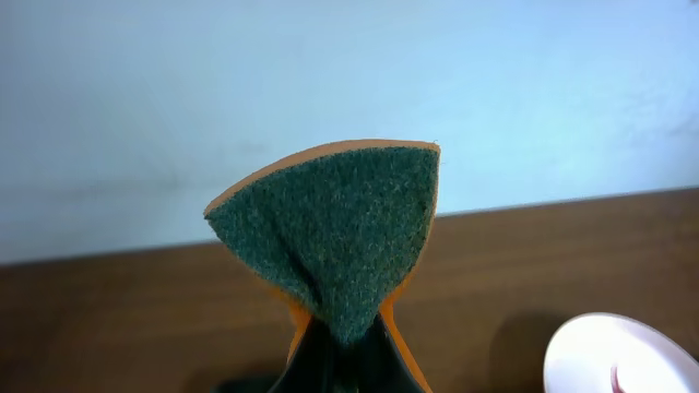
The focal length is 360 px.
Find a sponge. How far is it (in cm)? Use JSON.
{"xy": [321, 219], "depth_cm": 8.3}
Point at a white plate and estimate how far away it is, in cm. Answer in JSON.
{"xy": [607, 350], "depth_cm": 40.8}
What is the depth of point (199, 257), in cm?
54.6
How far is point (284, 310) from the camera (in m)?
0.481
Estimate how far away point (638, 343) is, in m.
0.410
